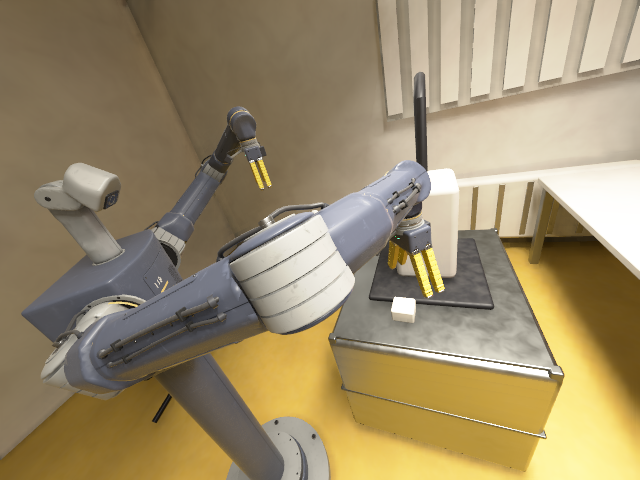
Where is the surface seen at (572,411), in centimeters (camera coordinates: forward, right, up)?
(119.7, 123.7, -84.1)

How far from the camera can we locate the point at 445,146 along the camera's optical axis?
216.6 cm

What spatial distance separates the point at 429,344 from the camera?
907mm

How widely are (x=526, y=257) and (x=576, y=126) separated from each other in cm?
105.6

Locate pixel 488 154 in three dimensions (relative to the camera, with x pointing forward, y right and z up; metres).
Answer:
(2.089, 1.441, 0.731)

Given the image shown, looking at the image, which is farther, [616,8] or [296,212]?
[296,212]

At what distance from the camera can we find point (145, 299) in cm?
54.4

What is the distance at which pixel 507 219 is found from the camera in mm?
2104

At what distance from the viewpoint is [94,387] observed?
1.149 feet

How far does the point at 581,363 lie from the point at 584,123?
5.483 feet

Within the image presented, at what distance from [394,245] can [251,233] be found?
0.412 metres

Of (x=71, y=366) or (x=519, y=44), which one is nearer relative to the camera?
(x=71, y=366)

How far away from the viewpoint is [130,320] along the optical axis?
31.0 cm

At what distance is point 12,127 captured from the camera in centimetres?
176.0

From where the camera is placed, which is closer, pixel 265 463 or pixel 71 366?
pixel 71 366

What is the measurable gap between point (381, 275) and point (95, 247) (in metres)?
1.098

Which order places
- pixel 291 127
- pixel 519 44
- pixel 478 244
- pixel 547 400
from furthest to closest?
pixel 291 127, pixel 519 44, pixel 478 244, pixel 547 400

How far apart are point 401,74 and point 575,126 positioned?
4.405 ft

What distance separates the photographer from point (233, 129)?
2.789ft

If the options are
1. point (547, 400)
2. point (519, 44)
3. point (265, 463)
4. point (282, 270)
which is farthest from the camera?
point (519, 44)

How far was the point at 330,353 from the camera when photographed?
1788mm

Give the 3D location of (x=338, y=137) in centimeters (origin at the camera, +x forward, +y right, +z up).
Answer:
(243.9, 18.5, 102.4)

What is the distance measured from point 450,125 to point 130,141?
3037 millimetres
